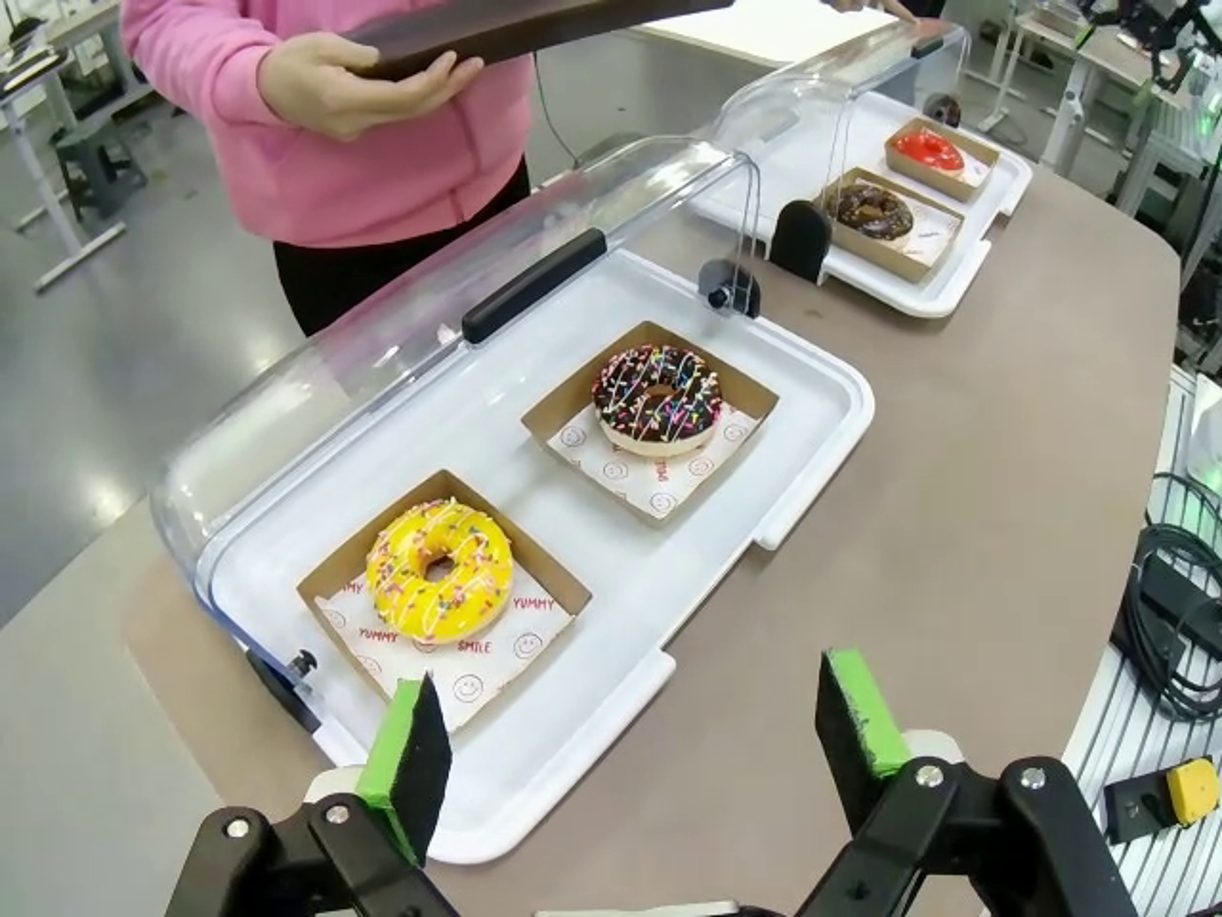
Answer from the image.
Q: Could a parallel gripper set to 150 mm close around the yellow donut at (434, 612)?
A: yes
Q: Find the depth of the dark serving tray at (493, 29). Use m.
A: 0.399 m
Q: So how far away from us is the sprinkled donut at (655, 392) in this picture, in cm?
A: 48.7 cm
